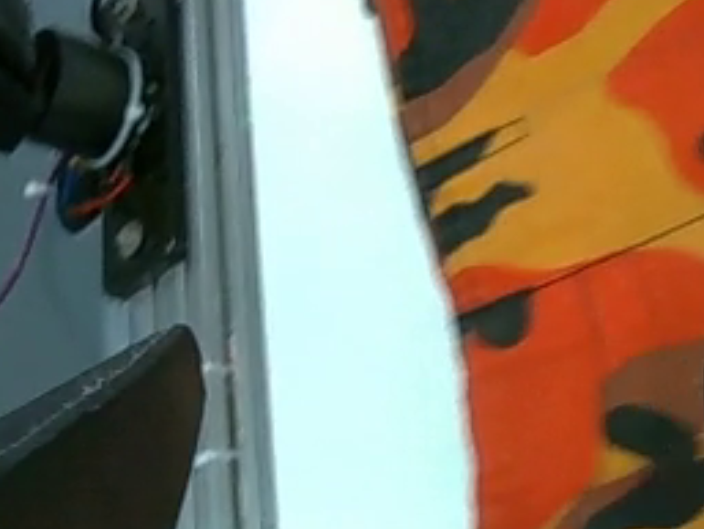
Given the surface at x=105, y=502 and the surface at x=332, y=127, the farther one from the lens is the surface at x=332, y=127.
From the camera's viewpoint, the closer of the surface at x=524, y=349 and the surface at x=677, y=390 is the surface at x=677, y=390.
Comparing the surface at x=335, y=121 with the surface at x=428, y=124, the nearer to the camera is the surface at x=428, y=124.
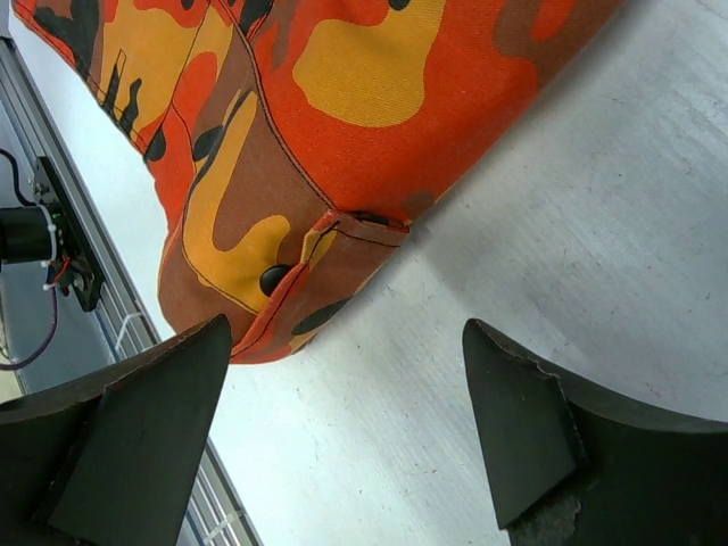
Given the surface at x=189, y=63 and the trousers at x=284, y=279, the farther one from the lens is the surface at x=189, y=63.
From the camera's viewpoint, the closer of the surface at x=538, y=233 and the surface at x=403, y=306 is the surface at x=538, y=233.
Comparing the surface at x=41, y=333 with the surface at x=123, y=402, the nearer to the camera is the surface at x=123, y=402.
